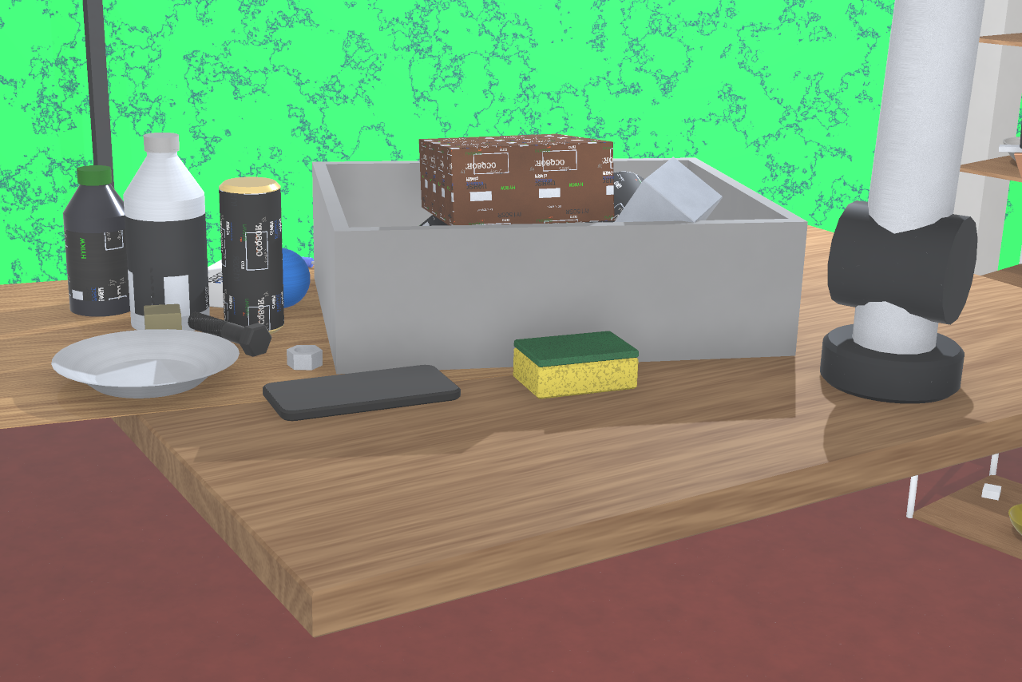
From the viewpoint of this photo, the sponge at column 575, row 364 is 109.5 cm away.
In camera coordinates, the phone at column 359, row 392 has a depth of 107.2 cm.
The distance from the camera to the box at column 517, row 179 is 116.0 cm.
